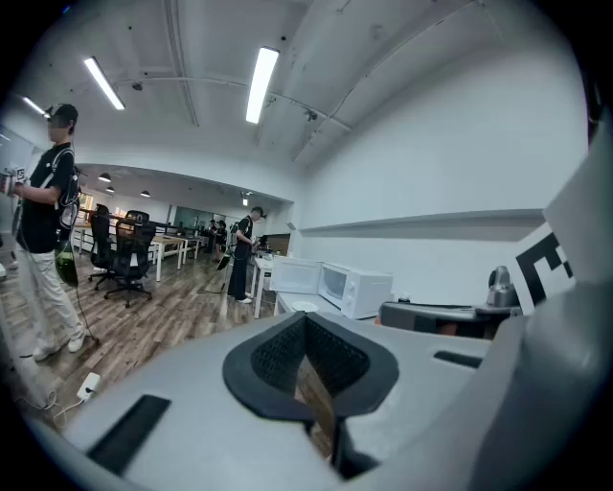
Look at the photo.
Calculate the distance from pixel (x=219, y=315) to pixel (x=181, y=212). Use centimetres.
Roughly 465cm.
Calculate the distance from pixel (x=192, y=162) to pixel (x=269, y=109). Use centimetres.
Roughly 193cm.
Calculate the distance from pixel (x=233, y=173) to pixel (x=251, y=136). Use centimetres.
Roughly 103cm.
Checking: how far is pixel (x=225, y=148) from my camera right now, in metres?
Looks like 2.64m.
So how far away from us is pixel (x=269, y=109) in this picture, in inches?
Roughly 76in.
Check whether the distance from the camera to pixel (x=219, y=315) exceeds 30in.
Yes.
